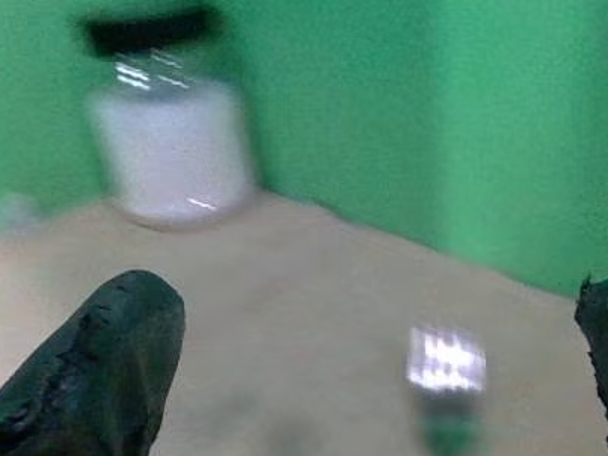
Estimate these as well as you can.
larger camera distance the point at (454, 302) or the point at (601, 36): The point at (454, 302).
direct distance the point at (472, 225)–the point at (435, 370): 3.8 inches.
real distance the point at (181, 218) to the point at (132, 225): 1.8 inches.
sensor-to-point at (181, 218) distance: 18.2 inches.
the point at (14, 260)–the point at (601, 36) distance: 16.1 inches.
estimated depth of the point at (14, 260): 18.1 inches.
